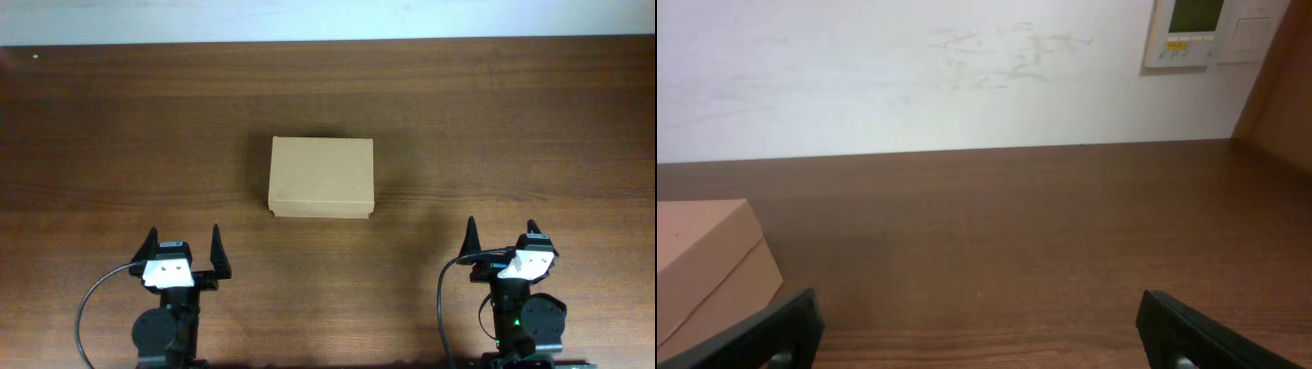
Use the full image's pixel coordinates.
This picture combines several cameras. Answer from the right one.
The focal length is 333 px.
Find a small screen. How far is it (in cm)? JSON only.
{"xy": [1198, 26], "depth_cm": 54.0}
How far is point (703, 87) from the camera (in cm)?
54.5
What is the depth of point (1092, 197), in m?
0.468
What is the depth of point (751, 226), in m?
0.291
